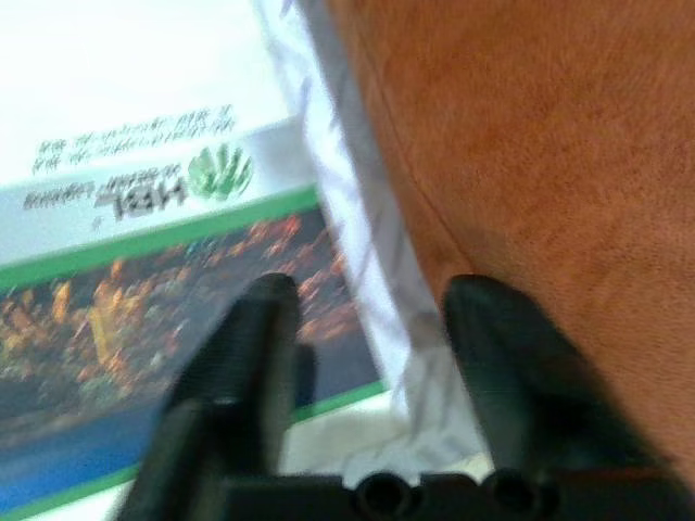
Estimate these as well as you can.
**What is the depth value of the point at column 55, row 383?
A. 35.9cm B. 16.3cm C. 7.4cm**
B

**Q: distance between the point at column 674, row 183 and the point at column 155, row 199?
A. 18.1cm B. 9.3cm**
A

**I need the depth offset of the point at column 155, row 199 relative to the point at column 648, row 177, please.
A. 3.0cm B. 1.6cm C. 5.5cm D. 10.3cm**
D

